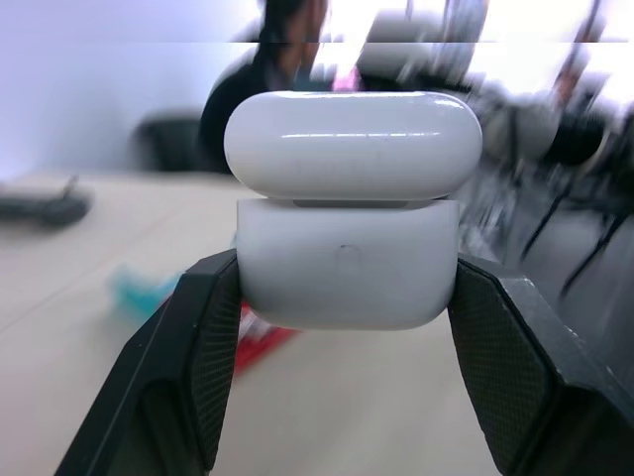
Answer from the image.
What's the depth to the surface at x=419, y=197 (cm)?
8.2 centimeters

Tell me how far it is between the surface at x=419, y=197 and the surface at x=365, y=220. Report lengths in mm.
12 millimeters

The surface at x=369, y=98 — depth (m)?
0.082 meters

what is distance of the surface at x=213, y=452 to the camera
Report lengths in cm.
7.0 centimeters

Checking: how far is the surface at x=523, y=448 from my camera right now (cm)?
6.2 centimeters

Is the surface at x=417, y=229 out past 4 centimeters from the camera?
yes

